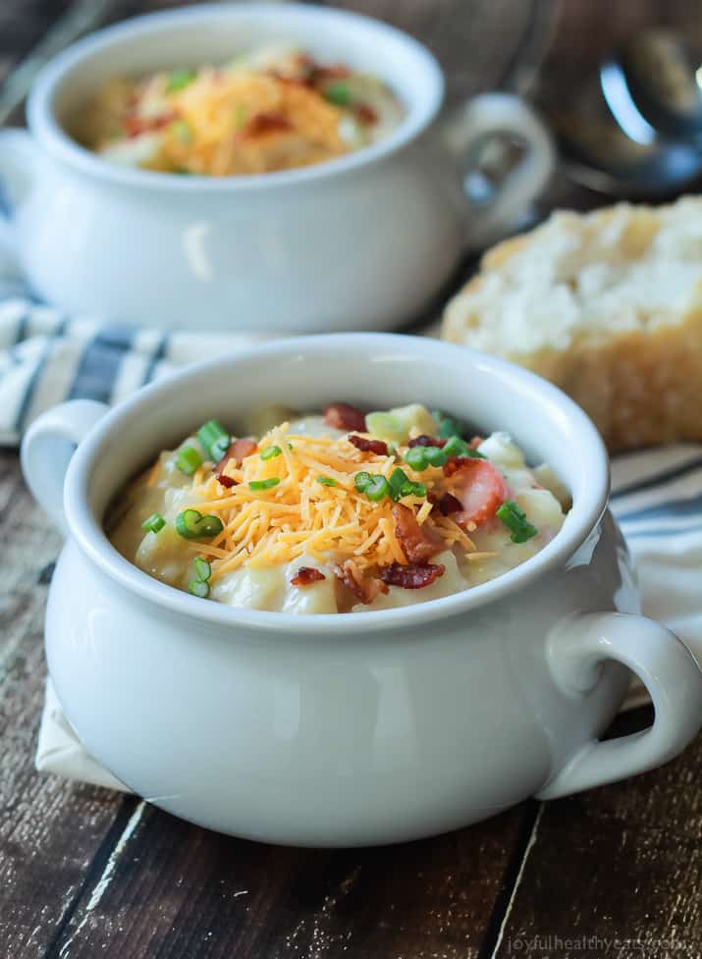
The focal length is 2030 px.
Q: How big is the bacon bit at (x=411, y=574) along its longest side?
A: 0.014 meters
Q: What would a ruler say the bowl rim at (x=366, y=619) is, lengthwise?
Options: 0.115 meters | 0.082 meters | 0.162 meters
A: 0.115 meters
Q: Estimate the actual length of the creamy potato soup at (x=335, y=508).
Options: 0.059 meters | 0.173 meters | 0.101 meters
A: 0.101 meters
